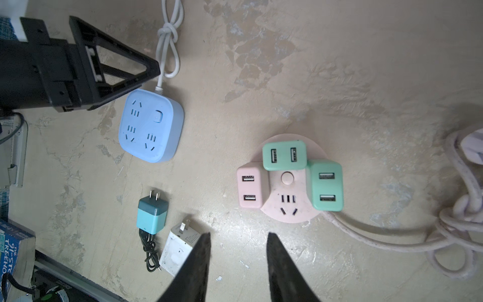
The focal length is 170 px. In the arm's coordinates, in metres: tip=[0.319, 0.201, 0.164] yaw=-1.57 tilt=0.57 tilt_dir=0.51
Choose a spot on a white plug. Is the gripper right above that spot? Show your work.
White plug: at (177, 248)
Going straight down, the gripper lands at: (263, 207)
Offset right in the image ≈ -0.135 m
Offset up in the image ≈ -0.081 m
Image right, in the arm's axes = (cos(yaw), sin(yaw)) = (cos(-1.57), sin(-1.57)) = (0.001, -1.000)
Image up, in the arm's axes = (-sin(yaw), cos(yaw)) = (1.000, 0.001)
Move = offset right × image right + offset up × image up = -0.135 × (0.001, -1.000) + (-0.081) × (1.000, 0.001) = (-0.081, 0.135) m
New position = tip + move = (0.319, 0.201) + (-0.081, 0.135) = (0.238, 0.336) m
Distance to move = √((-0.081)² + 0.135²) = 0.157 m
Lined up (within 0.02 m)? 0.157 ≥ 0.02, so no
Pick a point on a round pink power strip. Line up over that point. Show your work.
Round pink power strip: at (287, 206)
Going straight down, the gripper lands at: (263, 207)
Offset right in the image ≈ 0.022 m
Offset up in the image ≈ -0.010 m
Image right, in the arm's axes = (cos(yaw), sin(yaw)) = (cos(-1.57), sin(-1.57)) = (0.001, -1.000)
Image up, in the arm's axes = (-sin(yaw), cos(yaw)) = (1.000, 0.001)
Move = offset right × image right + offset up × image up = 0.022 × (0.001, -1.000) + (-0.010) × (1.000, 0.001) = (-0.010, -0.022) m
New position = tip + move = (0.319, 0.201) + (-0.010, -0.022) = (0.309, 0.179) m
Distance to move = √((-0.010)² + (-0.022)²) = 0.024 m
Lined up before the move (within 0.02 m)? 0.024 ≥ 0.02, so no
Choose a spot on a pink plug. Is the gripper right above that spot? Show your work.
Pink plug: at (249, 188)
Going straight down, the gripper lands at: (263, 207)
Offset right in the image ≈ -0.013 m
Offset up in the image ≈ 0.017 m
Image right, in the arm's axes = (cos(yaw), sin(yaw)) = (cos(-1.57), sin(-1.57)) = (0.001, -1.000)
Image up, in the arm's axes = (-sin(yaw), cos(yaw)) = (1.000, 0.001)
Move = offset right × image right + offset up × image up = -0.013 × (0.001, -1.000) + 0.017 × (1.000, 0.001) = (0.017, 0.013) m
New position = tip + move = (0.319, 0.201) + (0.017, 0.013) = (0.336, 0.214) m
Distance to move = √(0.017² + 0.013²) = 0.021 m
Lined up (within 0.02 m)? 0.021 ≥ 0.02, so no
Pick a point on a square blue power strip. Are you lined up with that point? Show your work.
Square blue power strip: at (151, 125)
Going straight down, the gripper lands at: (263, 207)
Offset right in the image ≈ -0.178 m
Offset up in the image ≈ 0.088 m
Image right, in the arm's axes = (cos(yaw), sin(yaw)) = (cos(-1.57), sin(-1.57)) = (0.001, -1.000)
Image up, in the arm's axes = (-sin(yaw), cos(yaw)) = (1.000, 0.001)
Move = offset right × image right + offset up × image up = -0.178 × (0.001, -1.000) + 0.088 × (1.000, 0.001) = (0.088, 0.178) m
New position = tip + move = (0.319, 0.201) + (0.088, 0.178) = (0.407, 0.379) m
Distance to move = √(0.088² + 0.178²) = 0.199 m
Lined up (within 0.02 m)? 0.199 ≥ 0.02, so no
